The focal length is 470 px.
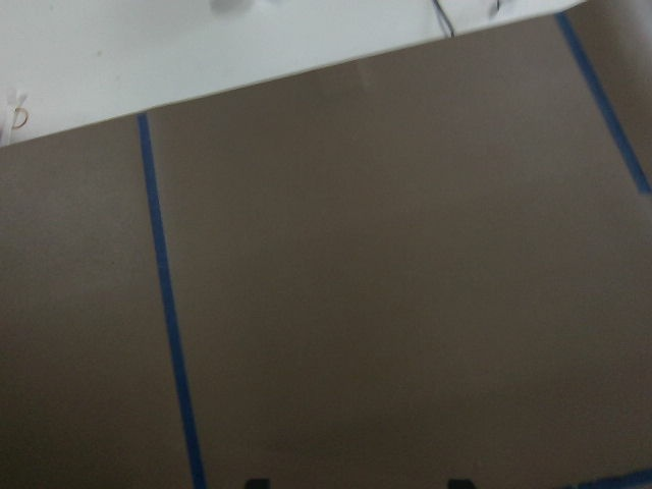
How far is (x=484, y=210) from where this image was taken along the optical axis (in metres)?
0.363

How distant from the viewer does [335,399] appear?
0.355 metres

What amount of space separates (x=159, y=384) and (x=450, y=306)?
229 millimetres

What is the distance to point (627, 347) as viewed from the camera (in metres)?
0.330

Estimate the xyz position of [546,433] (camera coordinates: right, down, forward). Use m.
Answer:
(0.154, 0.131, 0.332)

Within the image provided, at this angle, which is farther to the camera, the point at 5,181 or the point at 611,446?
the point at 5,181

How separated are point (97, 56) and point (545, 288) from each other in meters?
0.495

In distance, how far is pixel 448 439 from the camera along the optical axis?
1.099ft

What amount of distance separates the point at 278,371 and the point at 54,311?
0.192 meters

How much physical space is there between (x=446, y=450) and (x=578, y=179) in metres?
0.225

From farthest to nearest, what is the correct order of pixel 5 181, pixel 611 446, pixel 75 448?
pixel 5 181 → pixel 75 448 → pixel 611 446

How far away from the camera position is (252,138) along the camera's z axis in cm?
40.4

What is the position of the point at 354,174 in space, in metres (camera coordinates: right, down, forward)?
(0.022, -0.059, 0.383)

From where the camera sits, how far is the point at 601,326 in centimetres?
34.1

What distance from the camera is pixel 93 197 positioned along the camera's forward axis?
0.409 meters

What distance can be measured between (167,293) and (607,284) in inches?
13.09

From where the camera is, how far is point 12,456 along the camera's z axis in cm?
36.5

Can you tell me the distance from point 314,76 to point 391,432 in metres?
0.295

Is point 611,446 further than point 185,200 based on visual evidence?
No

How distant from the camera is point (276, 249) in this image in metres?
0.385

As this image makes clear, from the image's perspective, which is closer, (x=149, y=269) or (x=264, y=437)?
(x=264, y=437)

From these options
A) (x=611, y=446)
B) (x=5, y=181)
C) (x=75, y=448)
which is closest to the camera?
(x=611, y=446)

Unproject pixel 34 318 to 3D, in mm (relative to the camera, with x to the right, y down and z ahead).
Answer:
(-240, 58, 388)
